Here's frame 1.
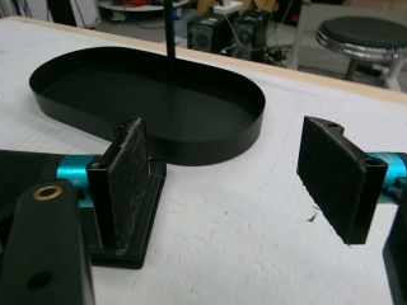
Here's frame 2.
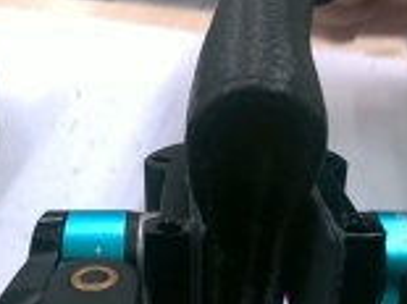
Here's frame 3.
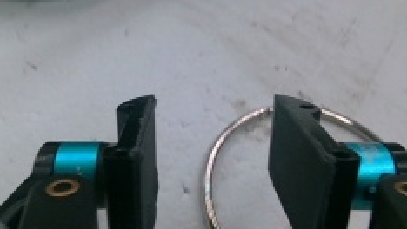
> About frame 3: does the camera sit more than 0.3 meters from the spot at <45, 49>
no
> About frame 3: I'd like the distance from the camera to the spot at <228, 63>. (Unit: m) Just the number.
0.181
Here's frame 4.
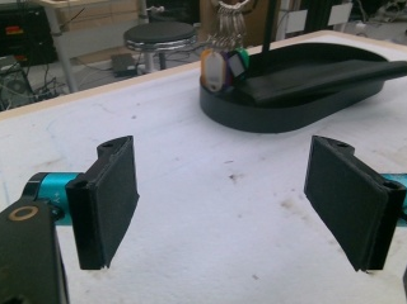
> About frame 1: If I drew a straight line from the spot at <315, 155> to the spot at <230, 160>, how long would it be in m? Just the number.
0.168
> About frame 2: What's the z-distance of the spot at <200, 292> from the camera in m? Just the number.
0.083
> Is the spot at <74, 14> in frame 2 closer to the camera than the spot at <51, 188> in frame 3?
no
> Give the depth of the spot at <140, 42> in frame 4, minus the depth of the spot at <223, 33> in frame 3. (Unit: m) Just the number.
0.885
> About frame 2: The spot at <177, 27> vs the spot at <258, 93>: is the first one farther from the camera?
yes
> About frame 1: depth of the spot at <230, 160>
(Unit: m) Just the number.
0.268
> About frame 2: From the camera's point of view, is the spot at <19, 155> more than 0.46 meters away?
no
